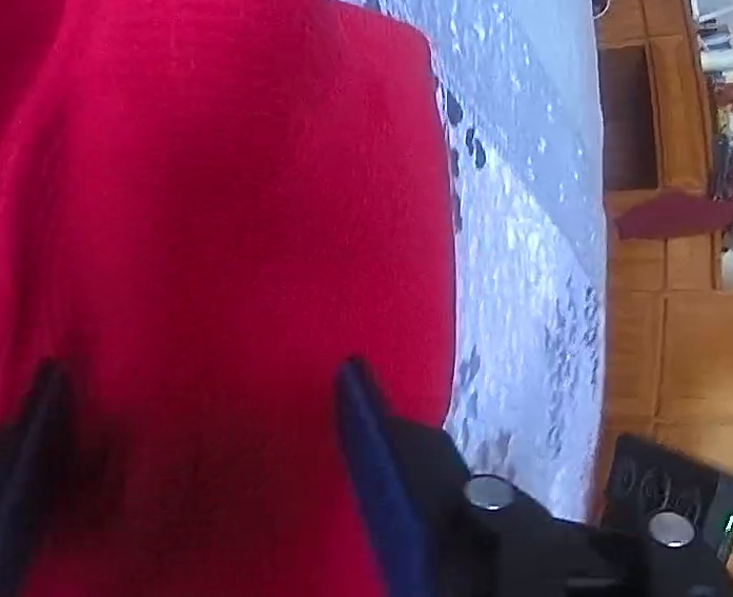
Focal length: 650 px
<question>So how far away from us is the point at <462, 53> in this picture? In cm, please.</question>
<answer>45.6cm</answer>
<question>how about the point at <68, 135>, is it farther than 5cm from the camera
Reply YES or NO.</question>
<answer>YES</answer>
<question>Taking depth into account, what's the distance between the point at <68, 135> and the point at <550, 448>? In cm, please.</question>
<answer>64.9cm</answer>
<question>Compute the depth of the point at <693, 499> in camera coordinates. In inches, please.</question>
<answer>11.0in</answer>
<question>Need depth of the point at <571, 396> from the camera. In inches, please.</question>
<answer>30.0in</answer>
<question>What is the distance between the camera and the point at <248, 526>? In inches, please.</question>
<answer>6.3in</answer>
